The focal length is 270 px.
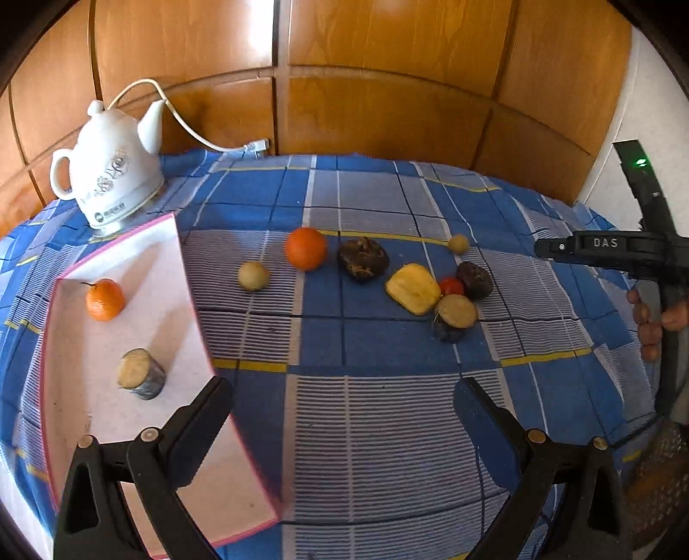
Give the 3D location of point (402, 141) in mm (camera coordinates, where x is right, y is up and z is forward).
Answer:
(111, 295, 416)

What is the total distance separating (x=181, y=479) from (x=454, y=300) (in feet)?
0.714

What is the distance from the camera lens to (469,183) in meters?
0.404

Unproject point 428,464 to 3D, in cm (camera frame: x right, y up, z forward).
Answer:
(5.8, -11.1, 14.9)

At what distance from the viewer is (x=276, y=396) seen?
0.172 meters

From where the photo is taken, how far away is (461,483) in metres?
0.139

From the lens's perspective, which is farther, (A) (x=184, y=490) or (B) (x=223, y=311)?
(B) (x=223, y=311)

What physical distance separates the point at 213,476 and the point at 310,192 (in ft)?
1.081

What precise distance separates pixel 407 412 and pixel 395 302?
99 millimetres

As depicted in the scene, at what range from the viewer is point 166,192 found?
32.2cm

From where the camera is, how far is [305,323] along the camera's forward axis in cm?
21.2

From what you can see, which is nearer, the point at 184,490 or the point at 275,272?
the point at 184,490

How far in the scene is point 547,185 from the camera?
0.467 m

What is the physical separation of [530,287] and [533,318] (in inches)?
2.04

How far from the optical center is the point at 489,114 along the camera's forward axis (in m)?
0.355

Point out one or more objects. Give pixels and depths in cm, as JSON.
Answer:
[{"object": "small tan ball", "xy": [458, 244], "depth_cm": 27.7}, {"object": "blue plaid cloth", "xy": [388, 431], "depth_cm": 16.4}, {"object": "red tomato", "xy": [450, 285], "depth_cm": 22.7}, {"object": "pale round fruit", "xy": [253, 276], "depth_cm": 21.3}, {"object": "dark lumpy fruit", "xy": [363, 259], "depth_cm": 23.4}]

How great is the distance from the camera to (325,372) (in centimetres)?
18.7

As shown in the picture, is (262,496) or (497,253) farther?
(497,253)
